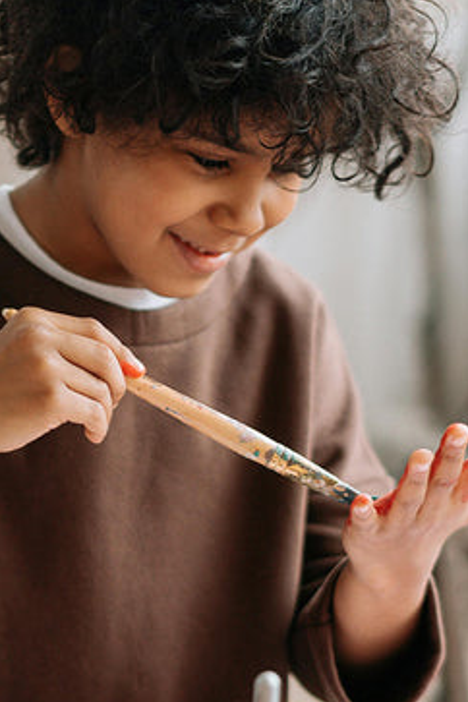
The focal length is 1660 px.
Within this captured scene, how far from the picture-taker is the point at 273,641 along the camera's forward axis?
1169mm

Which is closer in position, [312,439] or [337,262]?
[312,439]

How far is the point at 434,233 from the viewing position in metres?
2.94

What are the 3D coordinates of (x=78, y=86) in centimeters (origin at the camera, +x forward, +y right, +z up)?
(106, -10, 17)

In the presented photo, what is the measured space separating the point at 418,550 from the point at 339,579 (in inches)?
4.0

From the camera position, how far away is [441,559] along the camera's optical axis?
1186 mm

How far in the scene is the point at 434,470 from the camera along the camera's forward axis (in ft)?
3.29

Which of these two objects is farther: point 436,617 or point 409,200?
point 409,200

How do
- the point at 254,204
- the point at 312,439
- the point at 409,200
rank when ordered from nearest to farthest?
the point at 254,204 → the point at 312,439 → the point at 409,200

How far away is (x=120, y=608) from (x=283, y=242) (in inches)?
66.7

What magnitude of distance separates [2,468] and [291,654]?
25 centimetres

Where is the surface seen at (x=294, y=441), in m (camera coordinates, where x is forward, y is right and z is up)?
(1.19, 0.04, -0.07)

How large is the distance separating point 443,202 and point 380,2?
192 centimetres

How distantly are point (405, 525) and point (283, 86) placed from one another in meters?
0.27

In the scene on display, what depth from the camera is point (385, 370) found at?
3.05 m

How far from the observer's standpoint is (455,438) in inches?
37.9

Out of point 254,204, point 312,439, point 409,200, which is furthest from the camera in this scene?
point 409,200

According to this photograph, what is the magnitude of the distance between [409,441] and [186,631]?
1837 mm

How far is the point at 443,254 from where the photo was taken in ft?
9.83

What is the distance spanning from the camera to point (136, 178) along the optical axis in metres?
1.04

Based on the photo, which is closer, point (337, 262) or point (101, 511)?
point (101, 511)

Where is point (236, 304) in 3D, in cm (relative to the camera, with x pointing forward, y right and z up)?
(122, 0, 3)

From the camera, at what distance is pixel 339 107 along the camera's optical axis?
1.04 m
